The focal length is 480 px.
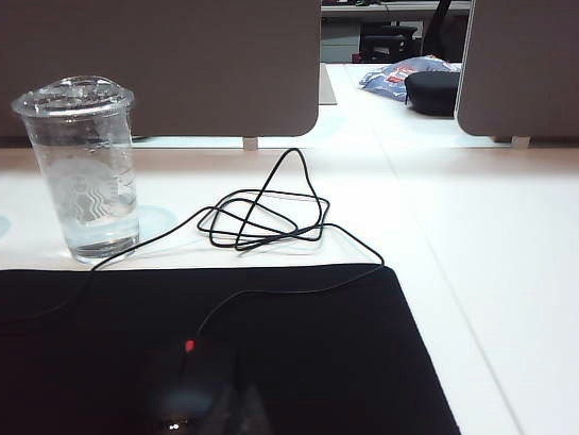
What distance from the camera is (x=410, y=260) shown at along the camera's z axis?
17.64 inches

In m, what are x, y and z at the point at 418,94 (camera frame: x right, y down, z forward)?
(0.233, -0.223, 0.879)

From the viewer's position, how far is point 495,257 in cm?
45.1

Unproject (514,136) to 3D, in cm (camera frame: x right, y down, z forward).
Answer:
(32.7, -11.7, 70.7)

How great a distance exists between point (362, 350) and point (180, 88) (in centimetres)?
49.0

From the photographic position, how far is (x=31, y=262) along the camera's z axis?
0.447 metres

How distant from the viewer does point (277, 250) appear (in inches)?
18.34

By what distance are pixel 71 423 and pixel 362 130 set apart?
64.7cm

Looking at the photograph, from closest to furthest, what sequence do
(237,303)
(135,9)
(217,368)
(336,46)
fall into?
(217,368) → (237,303) → (135,9) → (336,46)

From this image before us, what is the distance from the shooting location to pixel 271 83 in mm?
679

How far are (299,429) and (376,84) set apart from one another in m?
0.886

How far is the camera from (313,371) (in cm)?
31.5

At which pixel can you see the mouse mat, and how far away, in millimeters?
(344,369), 317 millimeters

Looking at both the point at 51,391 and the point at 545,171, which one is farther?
the point at 545,171

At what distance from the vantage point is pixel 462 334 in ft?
1.168

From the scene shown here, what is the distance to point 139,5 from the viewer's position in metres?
0.629

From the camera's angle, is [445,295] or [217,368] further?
[445,295]

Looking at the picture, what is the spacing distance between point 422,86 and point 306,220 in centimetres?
47.4
